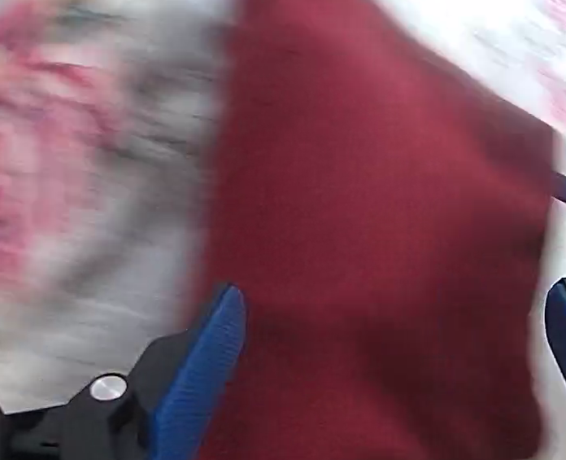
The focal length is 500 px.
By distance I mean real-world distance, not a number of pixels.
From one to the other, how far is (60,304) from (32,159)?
6.9cm

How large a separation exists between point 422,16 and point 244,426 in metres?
0.385

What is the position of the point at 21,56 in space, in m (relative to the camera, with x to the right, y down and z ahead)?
(-0.139, -0.080, 0.223)

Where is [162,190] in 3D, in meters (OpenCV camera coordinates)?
(-0.063, -0.019, 0.257)

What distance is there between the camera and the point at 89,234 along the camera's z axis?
235 mm

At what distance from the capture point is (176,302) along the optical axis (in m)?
0.250

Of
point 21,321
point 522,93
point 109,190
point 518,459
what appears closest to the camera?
point 21,321

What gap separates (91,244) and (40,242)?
26mm

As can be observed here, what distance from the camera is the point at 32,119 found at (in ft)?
0.740

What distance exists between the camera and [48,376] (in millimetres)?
209

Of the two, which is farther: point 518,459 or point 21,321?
point 518,459

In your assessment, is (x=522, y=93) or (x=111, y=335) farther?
(x=522, y=93)

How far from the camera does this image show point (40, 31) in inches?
9.04

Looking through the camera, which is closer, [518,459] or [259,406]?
[259,406]

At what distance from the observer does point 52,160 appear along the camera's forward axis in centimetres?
23.1

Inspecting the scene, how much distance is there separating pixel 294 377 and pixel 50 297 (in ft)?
0.390

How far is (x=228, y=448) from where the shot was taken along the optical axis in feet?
0.701

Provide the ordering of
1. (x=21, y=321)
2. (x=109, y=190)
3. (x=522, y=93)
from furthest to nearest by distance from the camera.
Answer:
(x=522, y=93), (x=109, y=190), (x=21, y=321)

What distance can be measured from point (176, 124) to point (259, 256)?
8.8 centimetres

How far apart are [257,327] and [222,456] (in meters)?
0.063

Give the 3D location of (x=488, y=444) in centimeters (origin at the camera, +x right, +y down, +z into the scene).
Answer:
(12.2, 14.2, 28.2)

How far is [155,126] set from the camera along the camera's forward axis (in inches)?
10.40

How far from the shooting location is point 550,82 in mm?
539
